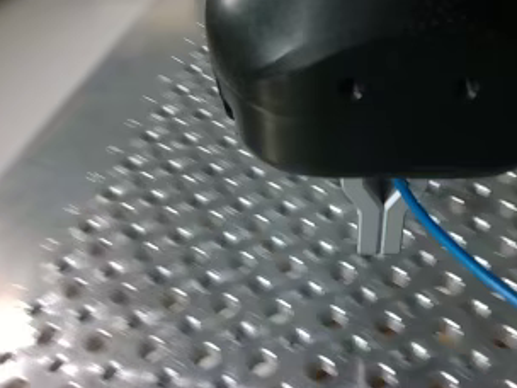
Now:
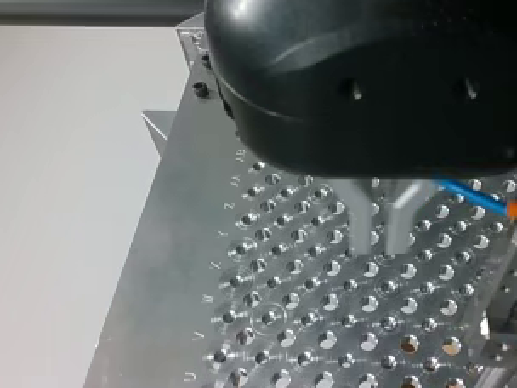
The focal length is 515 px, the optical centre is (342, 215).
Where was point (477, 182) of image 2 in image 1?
hidden
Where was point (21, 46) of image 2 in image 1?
out of view
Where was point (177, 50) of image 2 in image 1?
out of view
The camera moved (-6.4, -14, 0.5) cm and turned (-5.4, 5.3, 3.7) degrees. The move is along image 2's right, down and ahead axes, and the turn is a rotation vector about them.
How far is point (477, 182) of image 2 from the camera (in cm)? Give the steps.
In image 1: hidden, so can't triangulate
Depth by eye ≈ 30.6 cm
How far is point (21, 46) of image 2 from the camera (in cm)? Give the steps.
In image 1: out of view, so can't triangulate
Depth by eye ≈ 52.3 cm
